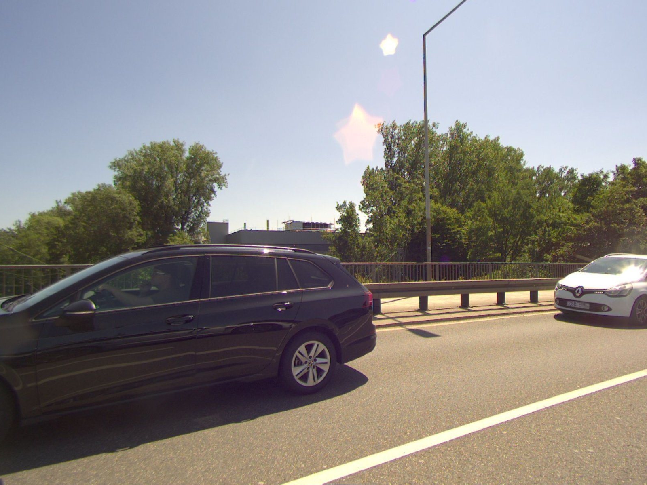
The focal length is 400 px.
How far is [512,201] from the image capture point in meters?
43.1

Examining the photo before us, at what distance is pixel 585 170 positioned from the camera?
1217 inches

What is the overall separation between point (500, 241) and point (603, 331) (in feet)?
134

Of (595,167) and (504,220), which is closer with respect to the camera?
(595,167)

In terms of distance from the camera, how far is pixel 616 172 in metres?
33.2

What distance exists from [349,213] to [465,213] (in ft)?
43.3

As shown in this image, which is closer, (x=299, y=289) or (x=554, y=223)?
(x=299, y=289)

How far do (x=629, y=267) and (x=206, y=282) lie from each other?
10.9 m

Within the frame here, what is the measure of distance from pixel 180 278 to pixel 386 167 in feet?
234

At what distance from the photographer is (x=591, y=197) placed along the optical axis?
27.9m

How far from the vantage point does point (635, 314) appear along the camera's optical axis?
8150 millimetres

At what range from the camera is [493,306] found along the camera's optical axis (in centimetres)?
931

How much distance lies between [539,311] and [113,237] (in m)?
79.8

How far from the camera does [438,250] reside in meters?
47.8

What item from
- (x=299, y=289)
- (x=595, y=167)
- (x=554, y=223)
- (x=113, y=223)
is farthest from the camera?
(x=113, y=223)

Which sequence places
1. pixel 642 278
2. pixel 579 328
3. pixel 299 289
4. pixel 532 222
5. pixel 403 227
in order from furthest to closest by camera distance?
pixel 403 227 > pixel 532 222 > pixel 642 278 > pixel 579 328 > pixel 299 289

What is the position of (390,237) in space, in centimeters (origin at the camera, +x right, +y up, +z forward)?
(772, 54, 4501)

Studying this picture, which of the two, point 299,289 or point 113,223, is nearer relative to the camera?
point 299,289

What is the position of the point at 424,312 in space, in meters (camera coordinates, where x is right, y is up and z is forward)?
(2.19, -1.45, 8.44)

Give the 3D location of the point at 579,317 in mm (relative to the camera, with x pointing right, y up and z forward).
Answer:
(5655, -1581, 8495)

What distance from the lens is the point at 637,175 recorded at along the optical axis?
2874 cm

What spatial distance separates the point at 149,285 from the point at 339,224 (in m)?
42.3

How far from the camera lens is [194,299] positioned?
12.6ft
